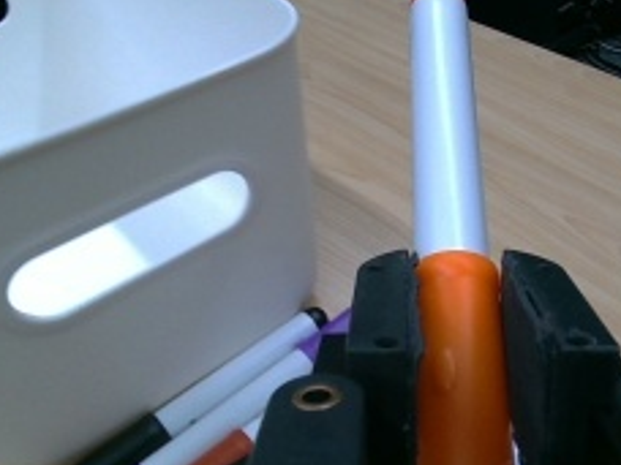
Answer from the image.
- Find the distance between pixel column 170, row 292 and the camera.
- 23.1 cm
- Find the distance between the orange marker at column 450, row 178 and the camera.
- 12.0 cm
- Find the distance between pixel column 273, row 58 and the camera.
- 20.7 cm
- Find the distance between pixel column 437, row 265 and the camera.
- 10.1 cm
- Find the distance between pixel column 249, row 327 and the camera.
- 27.4 cm
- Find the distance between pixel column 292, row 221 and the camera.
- 25.6 cm
